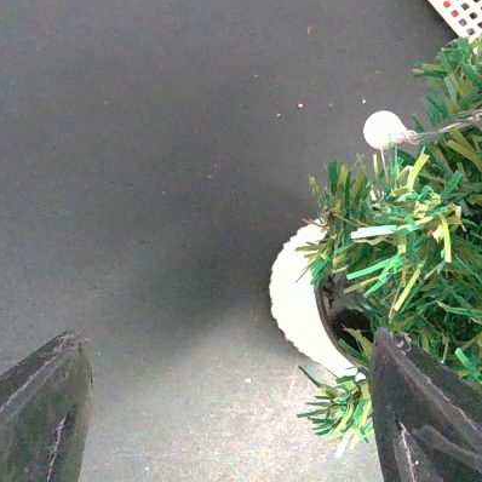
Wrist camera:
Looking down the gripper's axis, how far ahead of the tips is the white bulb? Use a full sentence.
Ignoring sideways offset, the white bulb is ahead of the fingertips along the gripper's axis by 11.4 centimeters.
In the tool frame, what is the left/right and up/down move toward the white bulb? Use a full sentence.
The gripper is lined up with the white bulb once it moves 6.0 centimeters to the right and 1.1 centimeters up.
